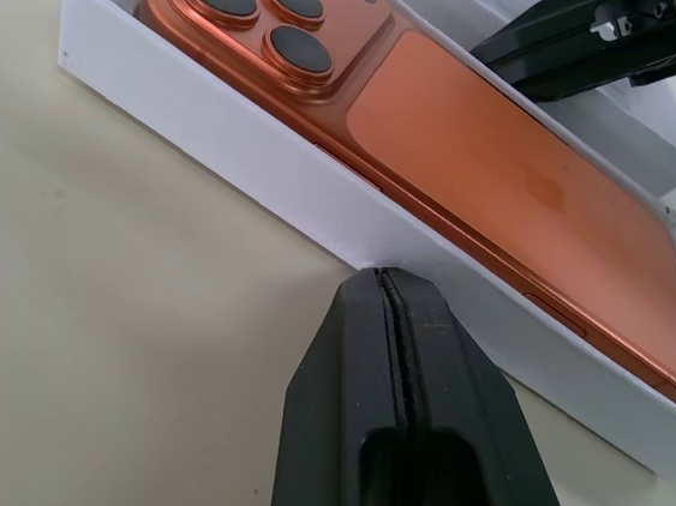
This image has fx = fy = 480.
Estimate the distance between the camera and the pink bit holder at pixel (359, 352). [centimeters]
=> The camera can't see the pink bit holder from here.
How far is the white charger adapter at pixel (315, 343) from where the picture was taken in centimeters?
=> I can't answer that: there isn't a white charger adapter in the photo.
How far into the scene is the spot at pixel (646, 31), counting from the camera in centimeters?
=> About 13.6 cm from the camera.
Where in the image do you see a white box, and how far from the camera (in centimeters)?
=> (253, 167), 9.6 cm
